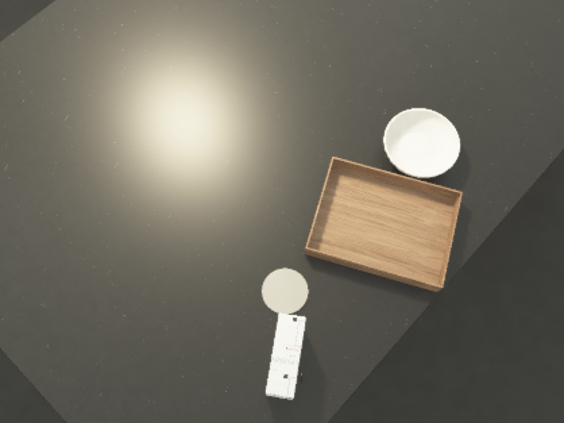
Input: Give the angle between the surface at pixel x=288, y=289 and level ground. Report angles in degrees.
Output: 0°
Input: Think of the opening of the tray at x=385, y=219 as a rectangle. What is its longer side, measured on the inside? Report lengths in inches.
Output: 10.8 inches
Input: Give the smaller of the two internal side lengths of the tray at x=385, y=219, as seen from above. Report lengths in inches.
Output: 8.1 inches
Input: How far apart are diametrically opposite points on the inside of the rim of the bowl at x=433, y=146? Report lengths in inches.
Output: 6.1 inches
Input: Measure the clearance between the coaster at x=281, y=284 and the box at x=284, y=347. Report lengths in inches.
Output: 0.6 inches
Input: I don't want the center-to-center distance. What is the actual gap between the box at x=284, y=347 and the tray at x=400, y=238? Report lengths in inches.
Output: 5.7 inches
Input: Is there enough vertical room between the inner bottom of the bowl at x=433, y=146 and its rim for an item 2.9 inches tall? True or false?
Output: false
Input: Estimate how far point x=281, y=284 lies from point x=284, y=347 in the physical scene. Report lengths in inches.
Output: 6.6 inches
